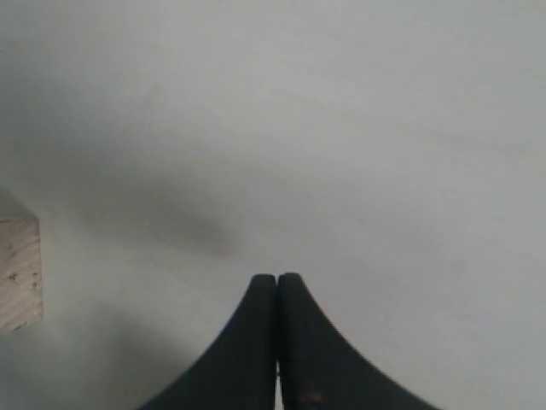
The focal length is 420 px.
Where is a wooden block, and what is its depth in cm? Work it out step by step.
Position in the image: (19, 273)
Edge pixels: (21, 204), (21, 326)
Size in pixels = 326 - 204 = 122 px
True size ≈ 5.8 cm
Distance from the camera = focal length * true size / size in pixels = 420 * 5.8 / 122 = 20.0 cm
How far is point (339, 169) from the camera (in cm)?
14.5
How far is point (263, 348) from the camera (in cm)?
7.9
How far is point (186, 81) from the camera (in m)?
0.168
